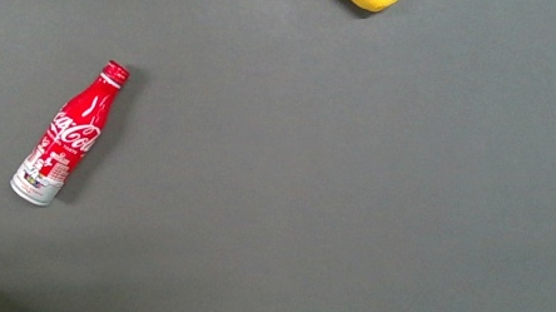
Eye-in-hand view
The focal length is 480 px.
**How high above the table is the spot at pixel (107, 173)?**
0.0 inches

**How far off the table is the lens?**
23.2 inches

